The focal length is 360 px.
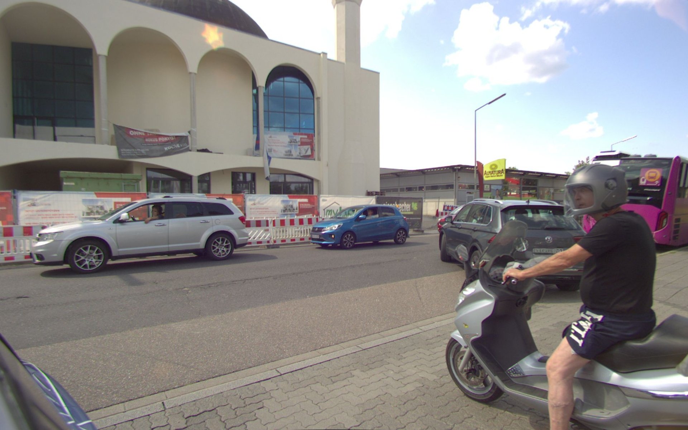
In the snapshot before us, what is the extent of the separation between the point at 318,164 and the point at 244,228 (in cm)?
1554

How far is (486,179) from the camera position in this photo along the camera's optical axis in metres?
31.6

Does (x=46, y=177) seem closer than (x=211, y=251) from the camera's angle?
No

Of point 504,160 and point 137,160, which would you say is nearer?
point 137,160

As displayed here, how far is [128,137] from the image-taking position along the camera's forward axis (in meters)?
18.5

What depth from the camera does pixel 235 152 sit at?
23.4 metres

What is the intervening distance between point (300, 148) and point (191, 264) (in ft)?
56.1

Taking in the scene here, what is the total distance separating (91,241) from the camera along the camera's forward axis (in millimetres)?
7942

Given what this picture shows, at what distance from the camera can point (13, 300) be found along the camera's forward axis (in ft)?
18.3

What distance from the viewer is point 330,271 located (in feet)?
26.7

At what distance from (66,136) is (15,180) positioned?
3.93 m

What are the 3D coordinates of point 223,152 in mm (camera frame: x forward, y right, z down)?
(22849, -7335, -3833)

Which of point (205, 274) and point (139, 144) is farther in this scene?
point (139, 144)

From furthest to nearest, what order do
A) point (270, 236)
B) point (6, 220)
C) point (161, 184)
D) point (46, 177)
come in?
point (46, 177), point (161, 184), point (270, 236), point (6, 220)

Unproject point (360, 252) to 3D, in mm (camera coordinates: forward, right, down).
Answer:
(11391, 685, 1191)

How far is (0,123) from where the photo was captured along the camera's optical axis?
17968 millimetres

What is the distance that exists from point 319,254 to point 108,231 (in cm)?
545

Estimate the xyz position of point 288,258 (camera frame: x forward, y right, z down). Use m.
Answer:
(9.94, -1.38, 1.21)

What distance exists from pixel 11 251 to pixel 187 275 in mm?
7055

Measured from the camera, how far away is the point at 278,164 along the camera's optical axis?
2321 centimetres

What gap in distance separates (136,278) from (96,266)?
4.47 feet

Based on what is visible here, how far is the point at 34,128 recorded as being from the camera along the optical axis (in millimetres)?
21046

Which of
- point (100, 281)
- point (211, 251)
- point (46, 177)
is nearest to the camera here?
point (100, 281)
